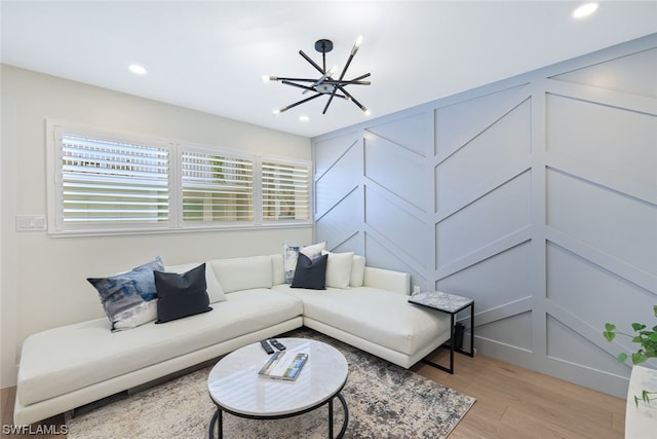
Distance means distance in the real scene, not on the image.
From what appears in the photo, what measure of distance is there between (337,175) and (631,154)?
10.1 ft

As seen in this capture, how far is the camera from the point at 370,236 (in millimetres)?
3854

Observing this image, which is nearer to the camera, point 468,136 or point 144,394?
point 144,394

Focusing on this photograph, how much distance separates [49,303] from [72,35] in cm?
225

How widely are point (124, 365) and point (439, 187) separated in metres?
3.27

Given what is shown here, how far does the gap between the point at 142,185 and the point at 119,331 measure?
154 centimetres

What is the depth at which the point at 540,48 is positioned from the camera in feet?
7.13

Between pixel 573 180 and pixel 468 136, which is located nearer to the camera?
pixel 573 180

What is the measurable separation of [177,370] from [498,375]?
2.74 meters

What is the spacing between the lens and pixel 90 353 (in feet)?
6.40

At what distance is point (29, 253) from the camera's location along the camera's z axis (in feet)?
7.97

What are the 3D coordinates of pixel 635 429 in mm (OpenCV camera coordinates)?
(1240, 844, 1119)

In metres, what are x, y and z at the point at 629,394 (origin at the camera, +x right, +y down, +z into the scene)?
(1.44, 0.83, 1.33)

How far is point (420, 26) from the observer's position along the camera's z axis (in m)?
1.92

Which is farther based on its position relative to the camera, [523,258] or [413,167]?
[413,167]

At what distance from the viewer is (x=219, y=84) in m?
2.76

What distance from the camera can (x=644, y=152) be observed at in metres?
2.06

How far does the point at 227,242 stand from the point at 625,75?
4.19 meters

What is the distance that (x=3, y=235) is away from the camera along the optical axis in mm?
2303

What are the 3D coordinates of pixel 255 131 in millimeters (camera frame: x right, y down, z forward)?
(-1053, -1267, 3982)

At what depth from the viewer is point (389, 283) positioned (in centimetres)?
345
